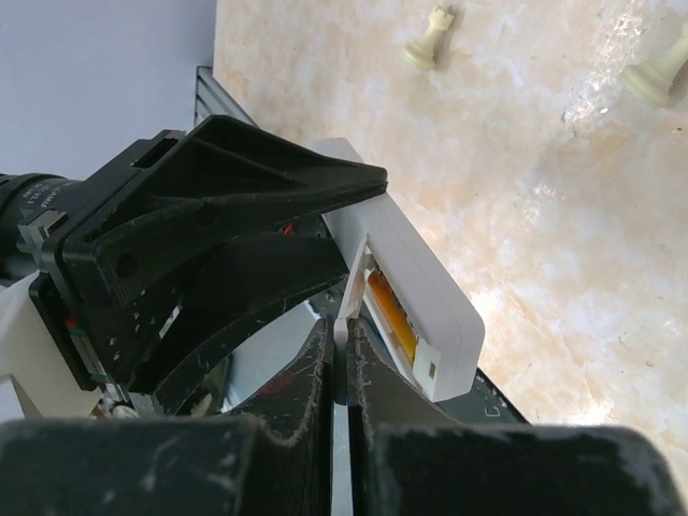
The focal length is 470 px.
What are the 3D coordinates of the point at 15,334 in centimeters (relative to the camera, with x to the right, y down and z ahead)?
(-9.3, 2.2, 13.3)

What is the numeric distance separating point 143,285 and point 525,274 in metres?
0.23

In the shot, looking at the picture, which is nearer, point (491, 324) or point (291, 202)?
point (291, 202)

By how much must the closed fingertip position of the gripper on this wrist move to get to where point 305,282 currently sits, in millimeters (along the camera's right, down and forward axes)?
(-17, -11, 57)

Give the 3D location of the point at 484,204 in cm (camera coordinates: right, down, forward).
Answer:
(9.4, -3.5, 30.7)

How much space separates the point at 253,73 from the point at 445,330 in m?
0.50

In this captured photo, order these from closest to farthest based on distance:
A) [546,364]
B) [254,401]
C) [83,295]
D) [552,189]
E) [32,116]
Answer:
[254,401], [83,295], [552,189], [546,364], [32,116]

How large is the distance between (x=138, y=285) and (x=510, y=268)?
0.758 ft

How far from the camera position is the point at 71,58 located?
611 millimetres

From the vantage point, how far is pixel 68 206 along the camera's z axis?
0.485 feet

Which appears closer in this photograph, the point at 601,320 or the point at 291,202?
the point at 291,202

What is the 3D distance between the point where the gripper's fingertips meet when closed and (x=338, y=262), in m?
0.07

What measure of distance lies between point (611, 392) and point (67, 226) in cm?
27.3

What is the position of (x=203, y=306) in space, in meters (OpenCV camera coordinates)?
(-0.058, 0.020, 0.195)

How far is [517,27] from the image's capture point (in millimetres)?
264

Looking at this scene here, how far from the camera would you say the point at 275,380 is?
94mm

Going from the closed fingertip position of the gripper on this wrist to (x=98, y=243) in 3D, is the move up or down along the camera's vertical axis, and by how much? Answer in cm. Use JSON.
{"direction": "up", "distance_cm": 2.5}

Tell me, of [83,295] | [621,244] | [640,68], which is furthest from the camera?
[621,244]

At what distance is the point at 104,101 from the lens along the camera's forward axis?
0.67 m

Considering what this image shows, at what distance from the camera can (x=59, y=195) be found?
168mm

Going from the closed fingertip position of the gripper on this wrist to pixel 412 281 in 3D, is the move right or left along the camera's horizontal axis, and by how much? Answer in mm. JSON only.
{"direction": "right", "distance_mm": 23}

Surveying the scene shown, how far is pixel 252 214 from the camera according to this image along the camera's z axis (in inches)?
6.56

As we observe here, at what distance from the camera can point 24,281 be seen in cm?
14.1

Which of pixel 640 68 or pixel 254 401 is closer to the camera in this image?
pixel 254 401

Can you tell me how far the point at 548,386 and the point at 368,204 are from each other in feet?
0.61

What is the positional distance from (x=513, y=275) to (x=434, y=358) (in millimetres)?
178

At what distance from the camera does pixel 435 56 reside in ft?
1.05
